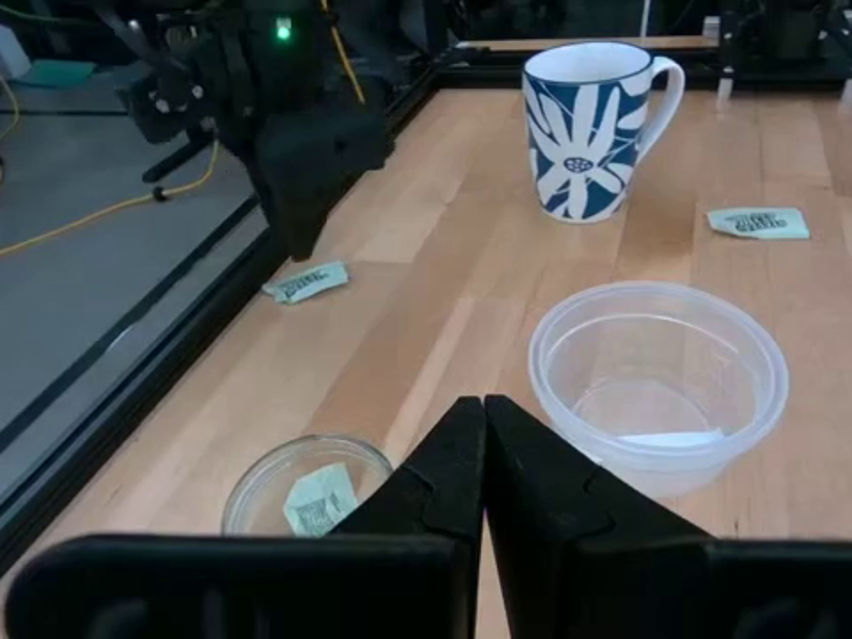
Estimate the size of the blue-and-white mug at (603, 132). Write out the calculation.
Actual size ≈ 11.8 cm
Edges: (603, 43), (603, 219)
Apparent size = 219 - 43 = 176 px
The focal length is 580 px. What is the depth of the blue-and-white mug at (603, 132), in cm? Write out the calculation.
Depth = focal length * actual size / apparent size = 580 * 11.8 / 176 = 38.9 cm
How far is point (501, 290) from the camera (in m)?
0.378
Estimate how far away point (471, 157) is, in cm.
53.4
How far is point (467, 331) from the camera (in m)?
0.352
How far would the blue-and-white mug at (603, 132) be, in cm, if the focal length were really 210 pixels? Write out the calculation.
Depth = focal length * actual size / apparent size = 210 * 11.8 / 176 = 14.1 cm
